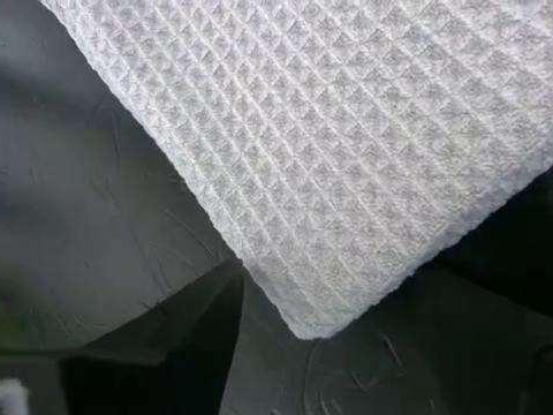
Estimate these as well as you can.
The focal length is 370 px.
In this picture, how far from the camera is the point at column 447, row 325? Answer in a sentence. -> The depth is 86mm.
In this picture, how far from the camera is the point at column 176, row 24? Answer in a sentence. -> The depth is 135mm.
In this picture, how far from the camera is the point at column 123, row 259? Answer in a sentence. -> The depth is 165mm.
